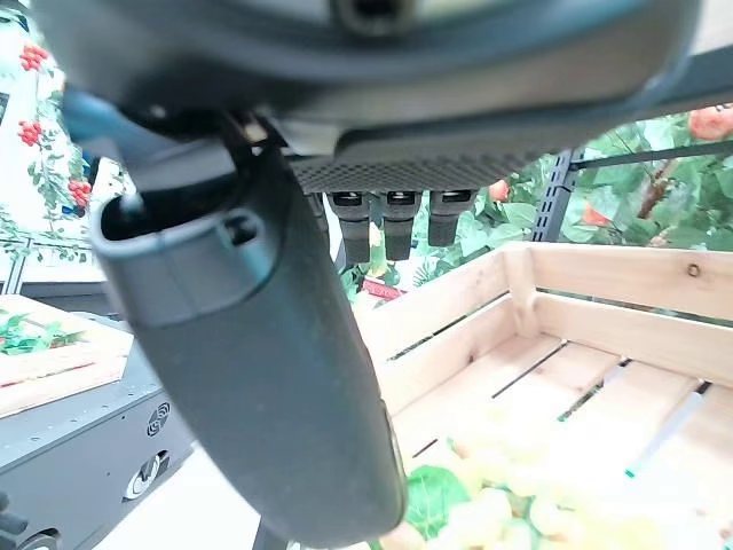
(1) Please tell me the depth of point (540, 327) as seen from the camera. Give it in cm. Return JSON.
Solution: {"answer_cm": 43.7}
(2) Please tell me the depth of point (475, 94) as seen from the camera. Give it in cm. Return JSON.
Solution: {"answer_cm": 5.0}
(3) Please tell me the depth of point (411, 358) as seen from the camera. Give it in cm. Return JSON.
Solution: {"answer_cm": 37.9}
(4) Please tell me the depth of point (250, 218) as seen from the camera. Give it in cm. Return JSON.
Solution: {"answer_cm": 5.6}
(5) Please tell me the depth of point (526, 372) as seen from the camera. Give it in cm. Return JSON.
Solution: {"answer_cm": 38.1}
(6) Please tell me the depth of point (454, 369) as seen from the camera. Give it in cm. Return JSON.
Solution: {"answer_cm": 40.8}
